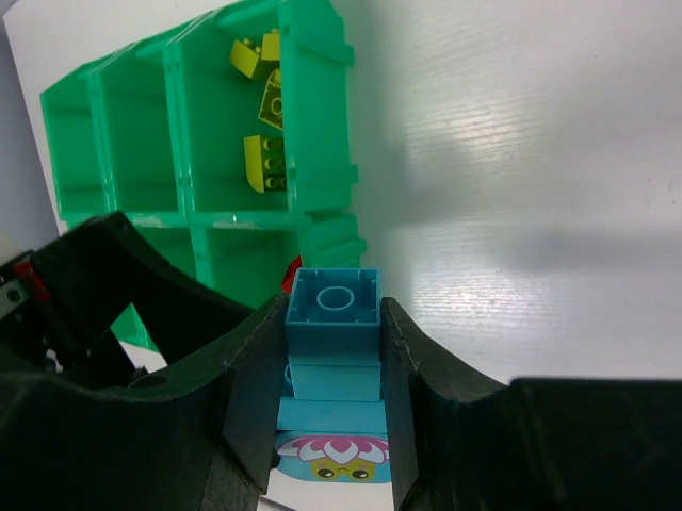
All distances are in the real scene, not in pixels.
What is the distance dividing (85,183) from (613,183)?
0.53 metres

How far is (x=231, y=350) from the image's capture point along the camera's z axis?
93mm

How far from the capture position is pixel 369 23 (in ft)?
1.02

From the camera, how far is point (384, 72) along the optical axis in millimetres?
314

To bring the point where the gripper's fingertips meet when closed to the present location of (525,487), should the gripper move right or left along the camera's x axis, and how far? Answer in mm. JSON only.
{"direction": "right", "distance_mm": 20}

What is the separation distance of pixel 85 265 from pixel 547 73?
0.28 meters

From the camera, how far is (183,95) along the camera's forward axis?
323mm

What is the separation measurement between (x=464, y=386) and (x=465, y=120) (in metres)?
0.25

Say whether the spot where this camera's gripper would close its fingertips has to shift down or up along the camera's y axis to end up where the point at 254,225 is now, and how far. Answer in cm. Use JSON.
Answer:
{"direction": "up", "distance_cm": 3.9}

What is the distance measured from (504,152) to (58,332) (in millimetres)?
273

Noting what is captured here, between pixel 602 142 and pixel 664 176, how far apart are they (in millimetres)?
38

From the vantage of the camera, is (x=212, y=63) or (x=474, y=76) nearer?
(x=474, y=76)

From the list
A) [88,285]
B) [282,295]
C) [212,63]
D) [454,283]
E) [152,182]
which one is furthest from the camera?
[152,182]

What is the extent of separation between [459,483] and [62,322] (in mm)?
196

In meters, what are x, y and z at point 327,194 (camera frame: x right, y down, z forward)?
(-0.016, -0.044, 0.310)

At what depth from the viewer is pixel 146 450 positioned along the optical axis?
0.05 m

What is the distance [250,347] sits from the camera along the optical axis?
0.10 m

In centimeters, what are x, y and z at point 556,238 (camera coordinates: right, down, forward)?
(13.6, -1.0, 27.2)

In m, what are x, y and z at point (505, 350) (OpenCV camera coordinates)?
(0.115, 0.072, 0.307)

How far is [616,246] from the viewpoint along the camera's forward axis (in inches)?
10.01

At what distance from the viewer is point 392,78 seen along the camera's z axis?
31.1 centimetres

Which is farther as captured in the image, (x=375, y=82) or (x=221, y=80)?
(x=221, y=80)

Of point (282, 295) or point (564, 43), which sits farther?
point (564, 43)

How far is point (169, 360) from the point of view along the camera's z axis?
241 millimetres

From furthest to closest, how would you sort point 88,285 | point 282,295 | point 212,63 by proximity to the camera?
point 212,63
point 88,285
point 282,295

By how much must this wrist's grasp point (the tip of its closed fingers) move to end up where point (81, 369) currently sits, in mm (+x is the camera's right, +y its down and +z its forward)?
(-119, 36, 42)

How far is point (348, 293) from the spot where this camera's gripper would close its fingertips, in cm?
0.7
